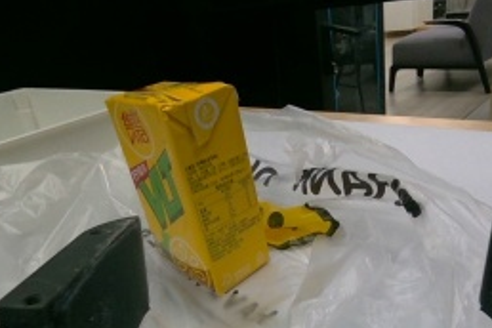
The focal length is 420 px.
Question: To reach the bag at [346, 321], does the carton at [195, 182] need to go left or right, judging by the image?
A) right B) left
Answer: A

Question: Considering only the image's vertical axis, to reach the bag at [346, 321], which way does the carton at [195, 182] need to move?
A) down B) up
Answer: A

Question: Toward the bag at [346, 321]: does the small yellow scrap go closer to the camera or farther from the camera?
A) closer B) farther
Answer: A

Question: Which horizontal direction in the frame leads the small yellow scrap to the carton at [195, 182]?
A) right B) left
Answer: B

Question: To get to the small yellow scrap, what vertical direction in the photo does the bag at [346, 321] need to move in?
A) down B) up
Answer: B

